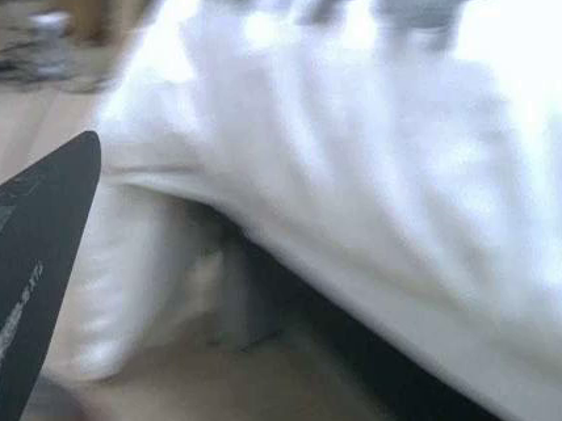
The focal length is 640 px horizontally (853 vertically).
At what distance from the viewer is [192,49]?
83.6cm

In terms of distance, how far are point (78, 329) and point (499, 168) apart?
0.904m

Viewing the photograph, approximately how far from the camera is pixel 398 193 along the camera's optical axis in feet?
1.632

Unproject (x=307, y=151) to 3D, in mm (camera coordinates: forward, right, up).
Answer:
(614, 27, 44)

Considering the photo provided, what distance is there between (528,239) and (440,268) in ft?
0.266

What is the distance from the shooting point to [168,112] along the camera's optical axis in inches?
34.20

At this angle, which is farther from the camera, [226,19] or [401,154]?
[226,19]

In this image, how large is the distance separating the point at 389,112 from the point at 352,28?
0.085 m

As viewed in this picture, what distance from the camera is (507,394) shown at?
1.416ft

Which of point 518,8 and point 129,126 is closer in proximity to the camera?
point 518,8

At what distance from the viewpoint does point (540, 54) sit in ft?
1.324

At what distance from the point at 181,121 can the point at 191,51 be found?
2.81 inches

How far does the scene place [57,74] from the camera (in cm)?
224.1

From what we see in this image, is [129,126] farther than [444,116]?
Yes

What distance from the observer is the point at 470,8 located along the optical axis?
463 mm

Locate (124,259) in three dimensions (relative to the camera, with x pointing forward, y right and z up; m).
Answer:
(1.007, -0.241, -0.054)

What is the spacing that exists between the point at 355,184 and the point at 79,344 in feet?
2.382

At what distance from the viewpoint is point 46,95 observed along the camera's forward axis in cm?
207.0

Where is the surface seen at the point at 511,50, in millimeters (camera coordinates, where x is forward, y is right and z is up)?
(421, 158, 82)

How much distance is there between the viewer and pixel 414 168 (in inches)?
19.12

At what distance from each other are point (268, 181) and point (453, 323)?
0.935ft
